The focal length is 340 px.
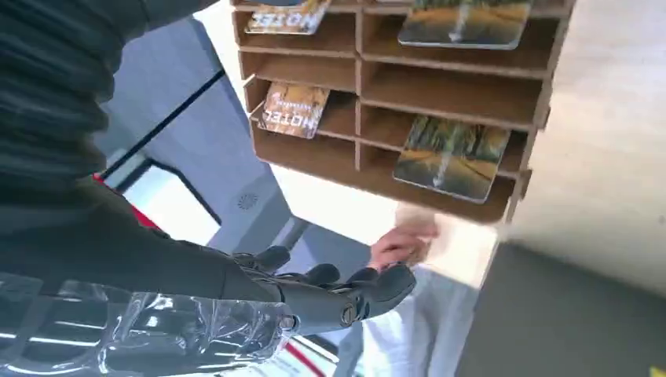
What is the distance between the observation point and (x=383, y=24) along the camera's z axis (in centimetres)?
19.7

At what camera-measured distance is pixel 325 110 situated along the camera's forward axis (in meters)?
0.235

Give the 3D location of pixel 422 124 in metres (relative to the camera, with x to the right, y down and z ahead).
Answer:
(0.052, -0.039, 0.201)

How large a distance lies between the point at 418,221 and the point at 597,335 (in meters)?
0.227

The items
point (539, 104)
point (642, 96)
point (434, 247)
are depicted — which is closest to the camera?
point (539, 104)

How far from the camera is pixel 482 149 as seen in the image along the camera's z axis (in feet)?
0.596

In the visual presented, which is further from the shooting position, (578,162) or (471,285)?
(471,285)

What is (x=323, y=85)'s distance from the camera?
224 millimetres

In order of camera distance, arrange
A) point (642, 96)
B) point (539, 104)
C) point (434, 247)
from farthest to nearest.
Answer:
point (434, 247) > point (642, 96) > point (539, 104)

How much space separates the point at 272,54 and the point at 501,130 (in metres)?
0.170

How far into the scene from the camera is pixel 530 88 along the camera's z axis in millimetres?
176

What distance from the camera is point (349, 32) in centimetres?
20.3

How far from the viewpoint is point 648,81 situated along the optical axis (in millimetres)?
216

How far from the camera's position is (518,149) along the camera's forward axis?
0.180 metres

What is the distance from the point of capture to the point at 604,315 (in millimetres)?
342

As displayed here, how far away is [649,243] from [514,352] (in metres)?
0.158

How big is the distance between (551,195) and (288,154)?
0.256m

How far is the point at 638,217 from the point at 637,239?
1.34 inches

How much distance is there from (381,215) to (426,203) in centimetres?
32.7

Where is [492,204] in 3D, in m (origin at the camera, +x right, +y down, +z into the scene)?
(0.089, 0.008, 0.191)

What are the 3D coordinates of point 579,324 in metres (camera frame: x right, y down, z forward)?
(0.246, 0.134, 0.336)

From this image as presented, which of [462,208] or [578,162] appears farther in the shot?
[578,162]
